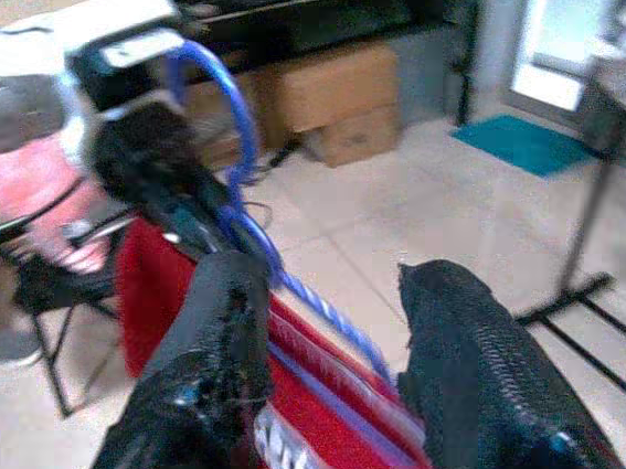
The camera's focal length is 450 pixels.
what depth is the spot at [8, 94] at

22.2 cm.

Does the spot at [190, 189] or the spot at [456, 361] sit farther from the camera?

The spot at [190, 189].

Distance from the spot at [589, 364] to the spot at [160, 24]?

103.9 cm.

Seen from the camera, which is farther off, the spot at [589, 364] or the spot at [160, 24]?

The spot at [589, 364].

